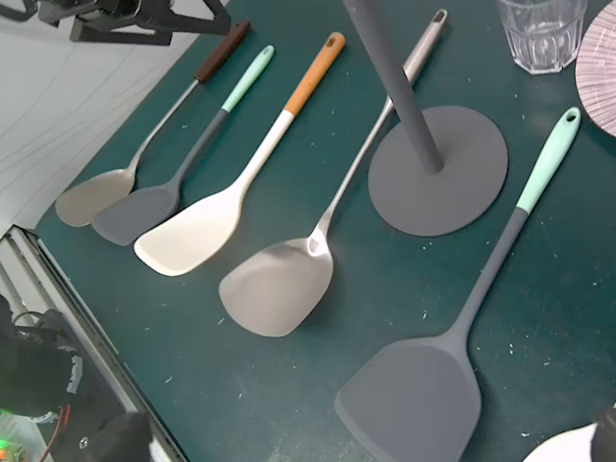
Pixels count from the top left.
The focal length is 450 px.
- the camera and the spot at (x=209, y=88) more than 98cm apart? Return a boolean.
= false
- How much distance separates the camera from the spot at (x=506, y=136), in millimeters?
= 413
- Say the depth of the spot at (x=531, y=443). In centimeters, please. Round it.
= 31
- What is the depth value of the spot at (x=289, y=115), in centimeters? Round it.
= 55
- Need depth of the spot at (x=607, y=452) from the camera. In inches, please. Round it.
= 3
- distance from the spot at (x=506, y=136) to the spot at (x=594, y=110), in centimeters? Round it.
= 8
